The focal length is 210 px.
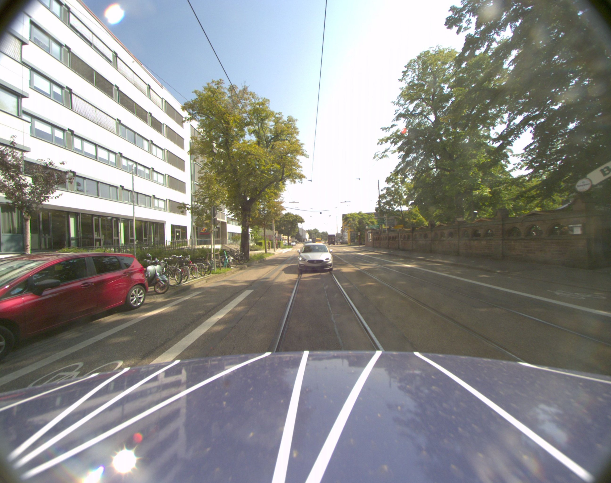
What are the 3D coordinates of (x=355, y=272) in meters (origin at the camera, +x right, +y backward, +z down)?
(2.44, -10.77, 1.44)

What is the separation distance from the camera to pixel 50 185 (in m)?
9.85

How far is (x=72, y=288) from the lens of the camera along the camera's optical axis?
430 centimetres

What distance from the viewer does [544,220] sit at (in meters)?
9.62

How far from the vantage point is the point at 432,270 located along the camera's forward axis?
1109 cm

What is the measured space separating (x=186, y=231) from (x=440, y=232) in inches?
1205

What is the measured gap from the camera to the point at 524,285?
7.13m

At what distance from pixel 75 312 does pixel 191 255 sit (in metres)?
14.9

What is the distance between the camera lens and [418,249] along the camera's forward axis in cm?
2107

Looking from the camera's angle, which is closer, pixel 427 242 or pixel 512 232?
pixel 512 232

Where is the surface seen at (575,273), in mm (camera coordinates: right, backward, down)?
(10194, -8128, 1126)

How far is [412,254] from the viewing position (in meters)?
19.9

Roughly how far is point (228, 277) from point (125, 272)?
5826mm

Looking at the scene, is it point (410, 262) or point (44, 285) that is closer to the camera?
point (44, 285)

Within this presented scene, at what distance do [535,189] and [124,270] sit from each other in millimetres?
21829

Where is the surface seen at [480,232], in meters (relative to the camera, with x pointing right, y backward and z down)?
(10.78, -13.30, -0.69)

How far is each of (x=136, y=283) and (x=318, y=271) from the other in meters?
7.83

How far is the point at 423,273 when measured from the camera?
10.1m

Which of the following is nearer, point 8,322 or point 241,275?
point 8,322

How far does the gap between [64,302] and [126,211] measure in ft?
69.7

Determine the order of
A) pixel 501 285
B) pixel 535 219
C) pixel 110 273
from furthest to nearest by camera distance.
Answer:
pixel 535 219
pixel 501 285
pixel 110 273

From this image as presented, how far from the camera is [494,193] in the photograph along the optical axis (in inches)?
788

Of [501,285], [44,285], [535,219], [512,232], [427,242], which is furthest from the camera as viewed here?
[427,242]
